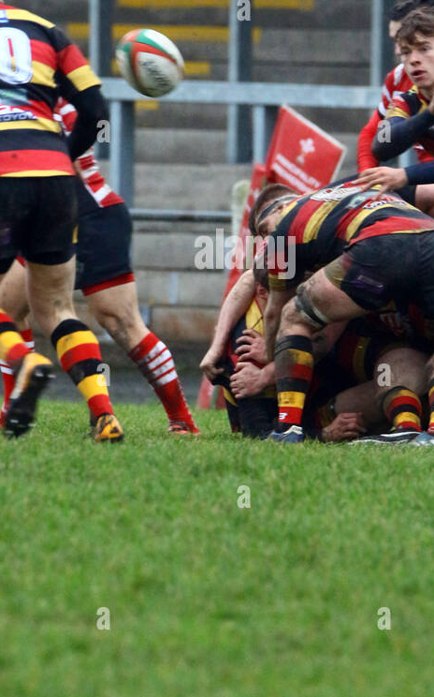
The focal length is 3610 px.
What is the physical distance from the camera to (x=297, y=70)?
1357 inches

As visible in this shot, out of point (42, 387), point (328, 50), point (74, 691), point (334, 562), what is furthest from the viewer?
point (328, 50)

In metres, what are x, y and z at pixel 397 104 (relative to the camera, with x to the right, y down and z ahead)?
(0.83, -1.12, 16.59)

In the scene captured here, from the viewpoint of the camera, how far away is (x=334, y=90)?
2642cm

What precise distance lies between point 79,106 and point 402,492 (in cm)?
288

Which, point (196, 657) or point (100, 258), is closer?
point (196, 657)

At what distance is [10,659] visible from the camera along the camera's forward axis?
8.78 meters

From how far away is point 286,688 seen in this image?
27.9 ft

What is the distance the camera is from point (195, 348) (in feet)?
90.3

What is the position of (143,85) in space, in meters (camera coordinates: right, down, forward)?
(-0.34, -1.21, 16.60)

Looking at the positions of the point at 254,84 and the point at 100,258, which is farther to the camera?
the point at 254,84

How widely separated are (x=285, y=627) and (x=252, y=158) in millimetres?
20363

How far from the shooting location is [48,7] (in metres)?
37.1

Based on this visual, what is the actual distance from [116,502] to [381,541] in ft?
3.69

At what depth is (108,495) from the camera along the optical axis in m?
12.0

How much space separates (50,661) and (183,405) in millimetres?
8035

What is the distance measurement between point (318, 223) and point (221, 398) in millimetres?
7044

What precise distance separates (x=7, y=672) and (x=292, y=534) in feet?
8.35

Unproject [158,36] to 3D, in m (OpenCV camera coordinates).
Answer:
(-0.28, -1.47, 17.05)

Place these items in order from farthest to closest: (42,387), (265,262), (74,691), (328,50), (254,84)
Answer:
1. (328,50)
2. (254,84)
3. (265,262)
4. (42,387)
5. (74,691)

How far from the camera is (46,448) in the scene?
44.6ft

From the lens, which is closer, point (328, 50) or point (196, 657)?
point (196, 657)

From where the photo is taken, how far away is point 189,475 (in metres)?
12.7
